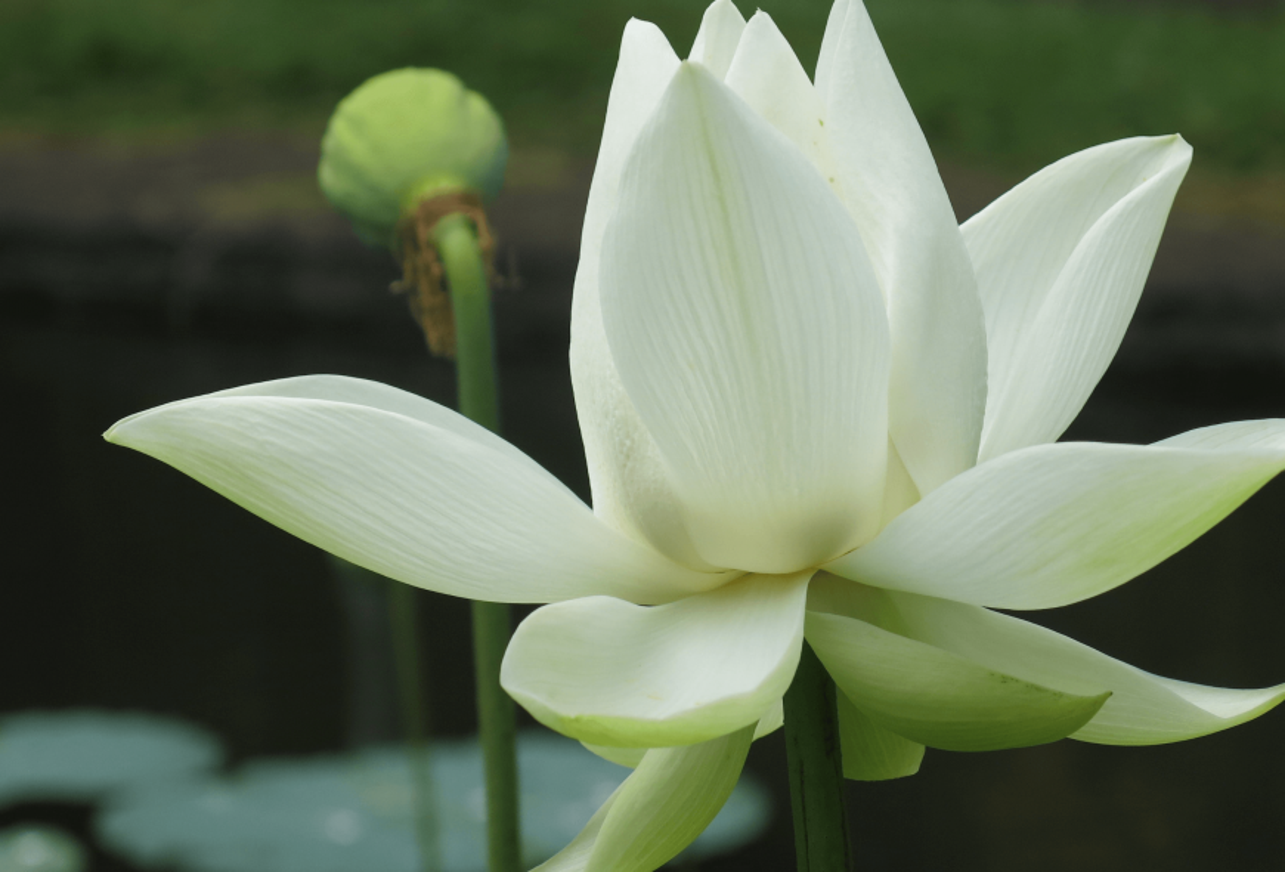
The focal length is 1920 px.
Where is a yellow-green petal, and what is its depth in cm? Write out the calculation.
Position in the image: (940, 689)
Endpoints: (813, 648), (1078, 727)
Size in the image = √((1078 - 813)² + (727 - 648)²) = 277 px
Actual size ≈ 3.8 cm
Depth = focal length × actual size / size in the image = 1920 × 3.8 / 277 = 26.3 cm
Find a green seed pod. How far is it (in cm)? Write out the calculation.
Position in the image: (408, 148)
Endpoints: (321, 185), (494, 113)
Size in the image = √((494 - 321)² + (185 - 113)²) = 187 px
Actual size ≈ 4.3 cm
Depth = focal length × actual size / size in the image = 1920 × 4.3 / 187 = 44.1 cm
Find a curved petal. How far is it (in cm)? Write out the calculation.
Position in the image: (403, 494)
Endpoints: (120, 423), (718, 583)
Size in the image = √((718 - 120)² + (583 - 423)²) = 619 px
Actual size ≈ 8.9 cm
Depth = focal length × actual size / size in the image = 1920 × 8.9 / 619 = 27.6 cm
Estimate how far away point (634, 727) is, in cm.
25.5
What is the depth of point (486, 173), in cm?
44.4
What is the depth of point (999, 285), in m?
0.325
